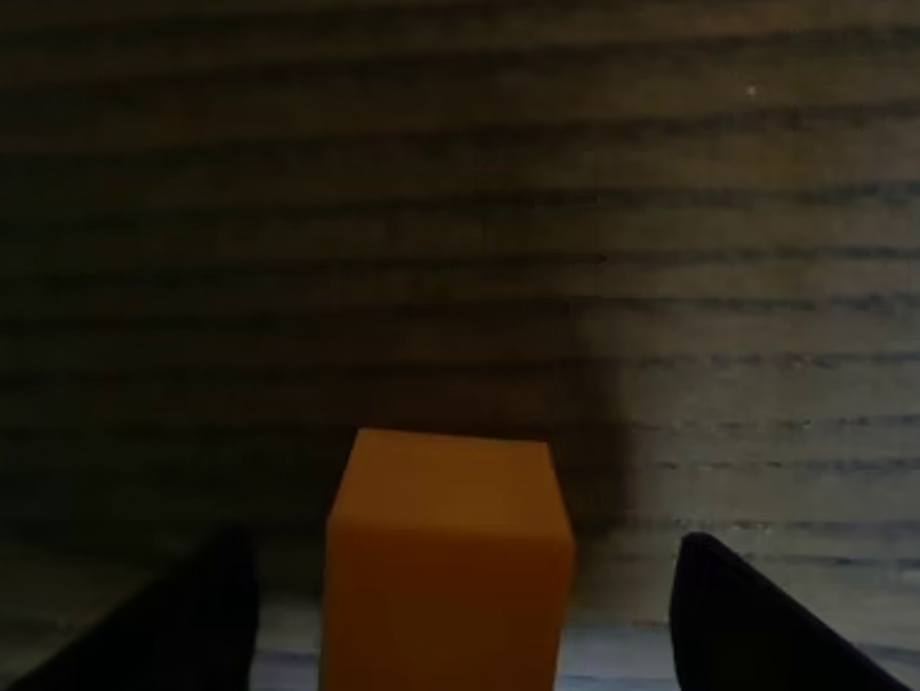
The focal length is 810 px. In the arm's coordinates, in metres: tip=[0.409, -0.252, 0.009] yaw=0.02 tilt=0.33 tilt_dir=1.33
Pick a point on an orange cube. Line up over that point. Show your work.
Orange cube: pixel (446, 605)
Going straight down, the gripper lands at: (456, 581)
Gap right in the image ≈ -0.002 m
Gap up in the image ≈ 0.006 m (measured parallel to the ground, though from here the point appears below the landing spot)
Image right, in the arm's axes = (cos(yaw), sin(yaw)) = (cos(0.02), sin(0.02)) = (1.000, 0.020)
Image up, in the arm's axes = (-sin(yaw), cos(yaw)) = (-0.020, 1.000)
Move = gap right * image right + gap up * image up = -0.002 * (1.000, 0.020) + 0.006 * (-0.020, 1.000) = (-0.002, 0.006) m
Goal = tip + move = (0.409, -0.252) + (-0.002, 0.006) = (0.407, -0.246) m
Length of the move = sqrt((-0.002)^2 + 0.006^2) = 0.006 m
Already lined up (within 0.02 m)? 0.006 < 0.02, so yes
